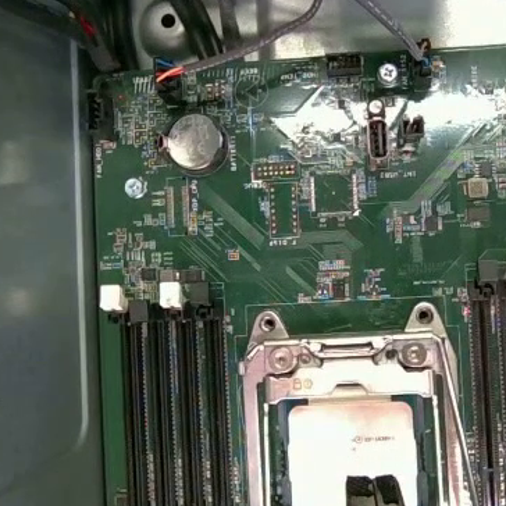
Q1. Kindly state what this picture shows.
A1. The picture shows a computer motherboard with a processor in its socket, viewed from above with dark gripper tips at the bottom edge.

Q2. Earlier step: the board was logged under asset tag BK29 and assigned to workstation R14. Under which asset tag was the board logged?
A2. Asset tag BK29.

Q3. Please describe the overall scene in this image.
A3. A green circuit board is mounted inside a grey metal enclosure, viewed from above. A processor sits in a metal-framed socket near the bottom, with long dark slots on either side. A round coin battery, several connectors and some cables are visible toward the top, and dark gripper tips appear at the bottom edge.

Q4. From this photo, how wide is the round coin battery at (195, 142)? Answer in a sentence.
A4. Side to side, the width of the round coin battery at (195, 142) is about 2.2 centimeters.

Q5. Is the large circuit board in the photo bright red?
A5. No, it is green.

